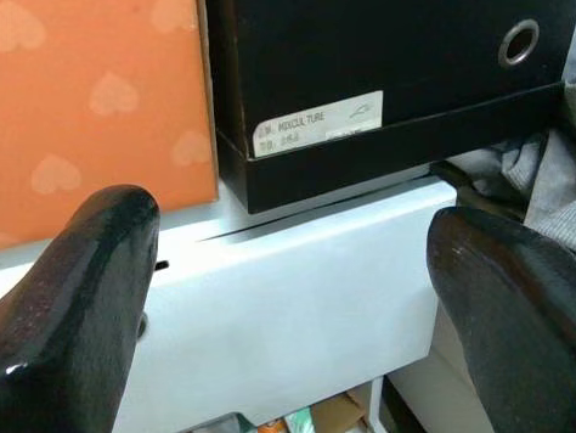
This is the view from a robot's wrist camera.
> The black box located at (x=391, y=57) closer than 10 centimetres to the lens?
(A) No
(B) Yes
A
> Work out how far the point at (x=184, y=304) is from the camera's viewpoint.
(A) 19.5 centimetres
(B) 28.1 centimetres
(C) 40.4 centimetres
B
> ok so the point at (x=97, y=223) and the point at (x=9, y=43), which one is further away from the camera in this shot
(A) the point at (x=97, y=223)
(B) the point at (x=9, y=43)
B
